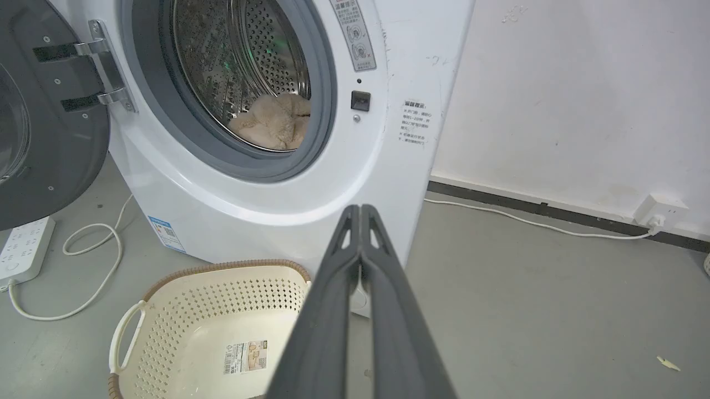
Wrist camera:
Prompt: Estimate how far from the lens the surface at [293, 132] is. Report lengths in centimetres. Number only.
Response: 58.3

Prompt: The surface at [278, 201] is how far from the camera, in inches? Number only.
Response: 18.7

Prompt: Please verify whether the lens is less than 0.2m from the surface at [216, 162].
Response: no

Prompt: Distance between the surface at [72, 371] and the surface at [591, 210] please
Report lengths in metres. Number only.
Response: 1.351

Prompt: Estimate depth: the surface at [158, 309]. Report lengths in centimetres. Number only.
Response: 48.8

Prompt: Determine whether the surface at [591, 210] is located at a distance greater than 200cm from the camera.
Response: no

